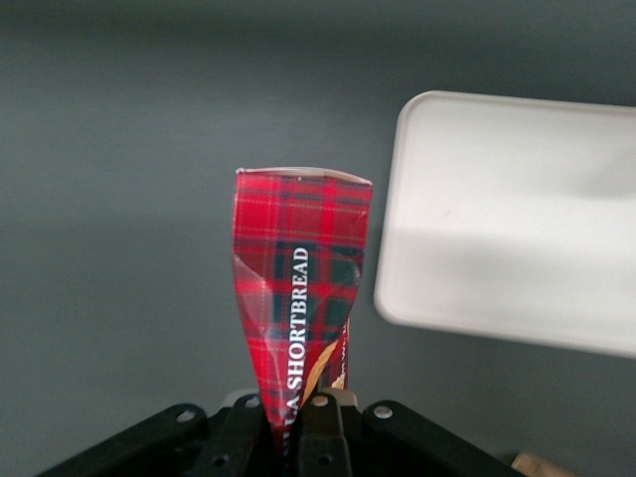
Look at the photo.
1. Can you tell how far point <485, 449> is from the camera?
Depth: 0.484 metres.
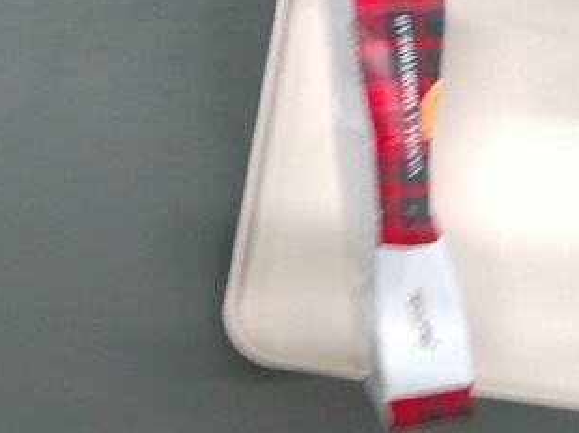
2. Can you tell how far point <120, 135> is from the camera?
Depth: 0.398 metres.
